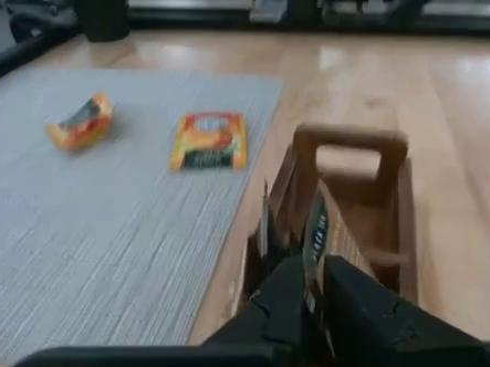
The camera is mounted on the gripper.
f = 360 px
Operator: How far are the fingers' ends from the orange packet seen at 210,138?
Robot: 9.5 inches.
